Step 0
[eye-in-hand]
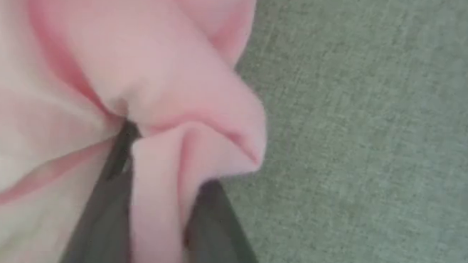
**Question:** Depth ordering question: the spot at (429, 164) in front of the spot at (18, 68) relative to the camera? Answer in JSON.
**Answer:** {"answer": false}

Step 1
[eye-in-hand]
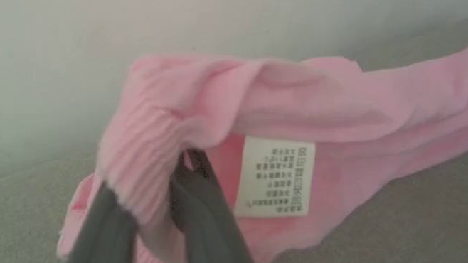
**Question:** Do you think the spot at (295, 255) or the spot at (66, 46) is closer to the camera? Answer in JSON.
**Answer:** {"answer": "spot at (295, 255)"}

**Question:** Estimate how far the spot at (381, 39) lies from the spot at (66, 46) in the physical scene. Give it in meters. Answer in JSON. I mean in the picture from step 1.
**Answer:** {"answer_m": 0.471}

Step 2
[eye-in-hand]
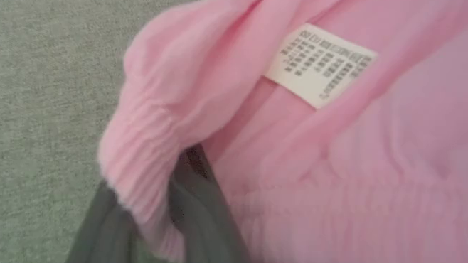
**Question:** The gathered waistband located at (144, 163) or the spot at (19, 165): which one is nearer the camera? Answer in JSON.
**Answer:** {"answer": "gathered waistband located at (144, 163)"}

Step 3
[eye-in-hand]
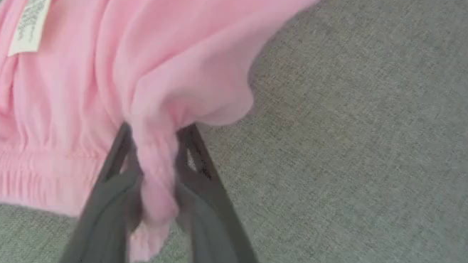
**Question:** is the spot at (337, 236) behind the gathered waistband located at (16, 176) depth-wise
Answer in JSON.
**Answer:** {"answer": true}

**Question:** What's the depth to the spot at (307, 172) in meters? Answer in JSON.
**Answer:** {"answer_m": 0.160}

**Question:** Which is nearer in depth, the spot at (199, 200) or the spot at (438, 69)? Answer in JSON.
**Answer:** {"answer": "spot at (199, 200)"}

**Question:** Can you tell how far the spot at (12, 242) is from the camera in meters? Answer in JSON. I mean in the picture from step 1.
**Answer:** {"answer_m": 0.213}

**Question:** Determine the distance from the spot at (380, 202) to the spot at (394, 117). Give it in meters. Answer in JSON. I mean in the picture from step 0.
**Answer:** {"answer_m": 0.025}

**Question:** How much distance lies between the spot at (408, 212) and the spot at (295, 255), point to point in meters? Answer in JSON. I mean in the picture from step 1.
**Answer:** {"answer_m": 0.091}

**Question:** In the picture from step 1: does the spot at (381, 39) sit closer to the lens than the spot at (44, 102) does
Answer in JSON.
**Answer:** {"answer": false}

